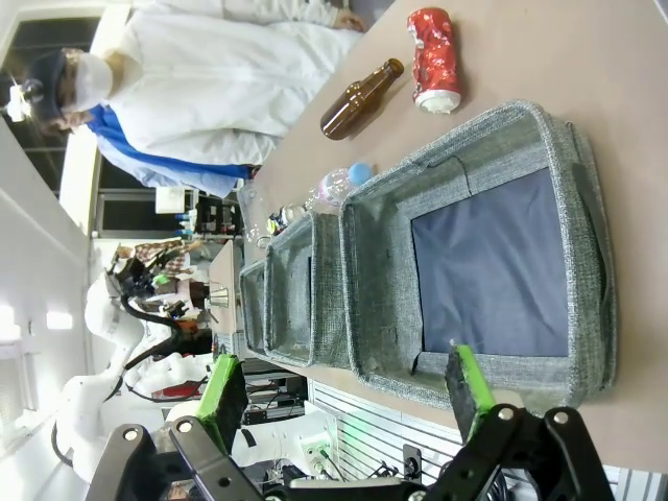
depth difference (the spot at (460, 63) farther than the spot at (609, 390)) (centimeters): 14.4
the spot at (374, 303) depth estimate (centimeters): 46.3
viewer distance to the spot at (312, 294) (centimeters): 48.6
distance camera to the spot at (244, 173) (centimeters): 143.4
depth order the spot at (606, 235) vs the spot at (31, 375) - farther: spot at (31, 375)
range the spot at (244, 173) to the spot at (312, 294) (centimeters): 107.2
the spot at (31, 375) distance from the spot at (606, 235) (centimeters): 369.2
